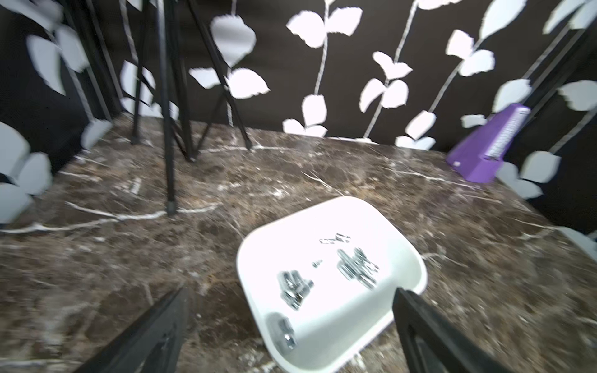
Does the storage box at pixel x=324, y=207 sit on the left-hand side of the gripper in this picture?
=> No.
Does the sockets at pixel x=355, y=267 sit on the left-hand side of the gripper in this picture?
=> No.
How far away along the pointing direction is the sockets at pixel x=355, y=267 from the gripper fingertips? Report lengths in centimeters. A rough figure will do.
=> 18 cm.
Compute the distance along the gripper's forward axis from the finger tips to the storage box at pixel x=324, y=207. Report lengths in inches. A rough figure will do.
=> 9 in.
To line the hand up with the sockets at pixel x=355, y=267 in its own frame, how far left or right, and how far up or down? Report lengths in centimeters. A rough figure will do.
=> Right: 10 cm, down: 18 cm.
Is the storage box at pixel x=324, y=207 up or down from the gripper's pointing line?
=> Down.
